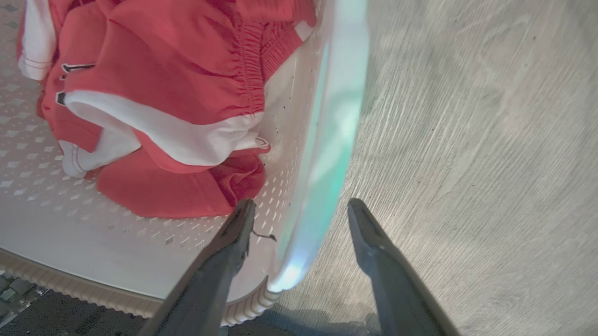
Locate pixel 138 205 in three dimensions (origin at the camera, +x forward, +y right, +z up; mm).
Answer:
(190, -133, -32)

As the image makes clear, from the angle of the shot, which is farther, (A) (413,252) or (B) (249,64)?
(A) (413,252)

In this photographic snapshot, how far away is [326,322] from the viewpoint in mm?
353

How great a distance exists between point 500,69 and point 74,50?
31.7 centimetres

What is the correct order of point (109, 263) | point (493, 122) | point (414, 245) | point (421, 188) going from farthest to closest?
1. point (414, 245)
2. point (421, 188)
3. point (493, 122)
4. point (109, 263)

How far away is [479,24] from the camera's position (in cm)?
16.4

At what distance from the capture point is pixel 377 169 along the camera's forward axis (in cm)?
22.7

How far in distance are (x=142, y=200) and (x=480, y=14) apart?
0.983ft

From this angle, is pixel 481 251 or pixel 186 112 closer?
pixel 186 112

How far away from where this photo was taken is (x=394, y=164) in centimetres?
22.2

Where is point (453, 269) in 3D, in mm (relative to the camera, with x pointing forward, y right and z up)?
(259, 180, -118)

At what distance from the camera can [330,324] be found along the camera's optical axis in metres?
0.353

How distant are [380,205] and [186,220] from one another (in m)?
0.189

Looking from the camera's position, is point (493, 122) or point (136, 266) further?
point (493, 122)

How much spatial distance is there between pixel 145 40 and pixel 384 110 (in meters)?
0.187

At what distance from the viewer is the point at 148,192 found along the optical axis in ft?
0.623

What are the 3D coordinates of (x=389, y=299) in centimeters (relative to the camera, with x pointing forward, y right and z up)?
(7.1, 2.9, -4.2)

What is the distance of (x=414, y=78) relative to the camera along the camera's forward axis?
7.42 inches

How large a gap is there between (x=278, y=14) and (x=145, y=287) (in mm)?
190

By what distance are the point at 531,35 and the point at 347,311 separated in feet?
1.207

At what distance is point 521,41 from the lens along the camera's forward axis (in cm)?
16.2

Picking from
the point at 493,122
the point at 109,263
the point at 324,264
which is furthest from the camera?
the point at 324,264

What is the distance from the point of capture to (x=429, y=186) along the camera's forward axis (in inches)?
8.81
